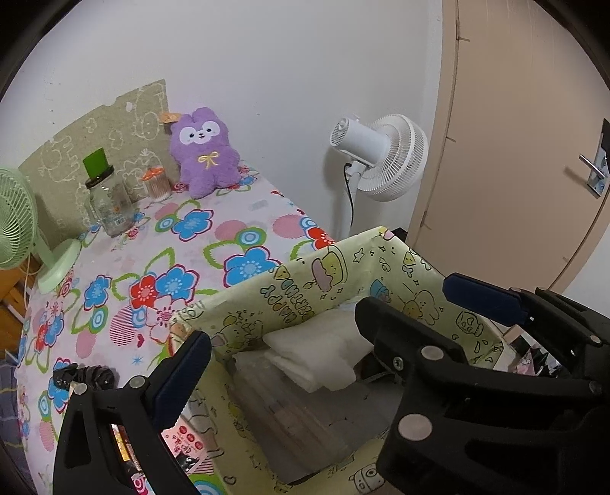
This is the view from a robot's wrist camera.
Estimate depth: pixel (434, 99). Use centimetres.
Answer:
Maybe 75.0 cm.
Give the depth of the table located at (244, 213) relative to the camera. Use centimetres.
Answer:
The camera is 39.1 cm from the table located at (244, 213).
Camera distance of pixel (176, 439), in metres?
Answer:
Pixel (176, 439) sits about 0.148 m away.
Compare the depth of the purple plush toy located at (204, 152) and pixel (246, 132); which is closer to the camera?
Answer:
The purple plush toy located at (204, 152), it seems.
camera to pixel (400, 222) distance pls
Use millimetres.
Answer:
1273 mm.
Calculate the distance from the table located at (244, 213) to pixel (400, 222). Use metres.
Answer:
Looks like 1.106 m.
